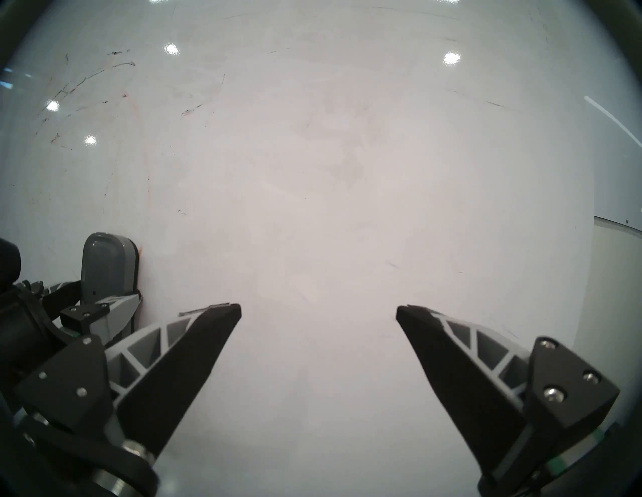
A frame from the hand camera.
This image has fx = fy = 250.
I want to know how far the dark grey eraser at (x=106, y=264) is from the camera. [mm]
203 mm.

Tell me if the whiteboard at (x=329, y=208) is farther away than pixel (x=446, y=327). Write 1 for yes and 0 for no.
1

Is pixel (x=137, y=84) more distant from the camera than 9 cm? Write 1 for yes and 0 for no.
1

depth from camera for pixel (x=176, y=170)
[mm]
221 mm.

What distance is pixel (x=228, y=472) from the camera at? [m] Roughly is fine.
0.23 m.

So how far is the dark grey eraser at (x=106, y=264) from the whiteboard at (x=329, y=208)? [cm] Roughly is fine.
22 cm.

